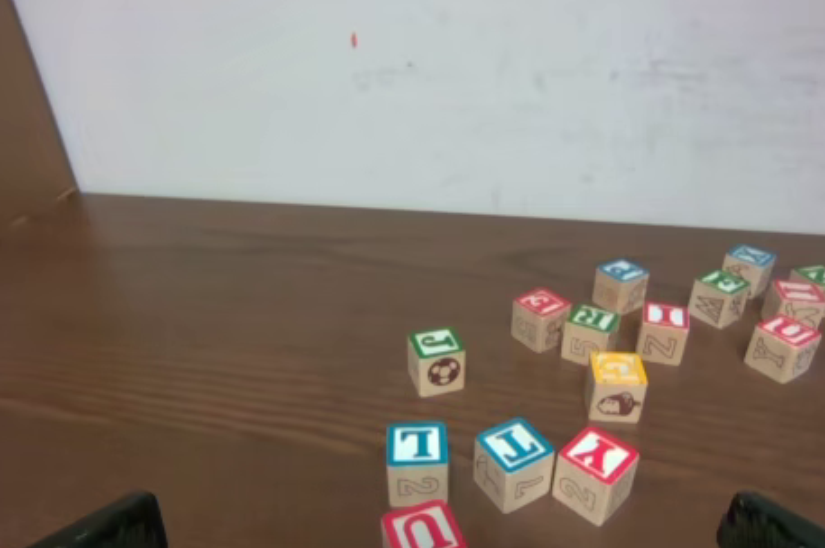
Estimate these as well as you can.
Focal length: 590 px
Operator: Quick one: is the block at column 596, row 471 under 0.02 m wide? (Y/N)
Robot: N.
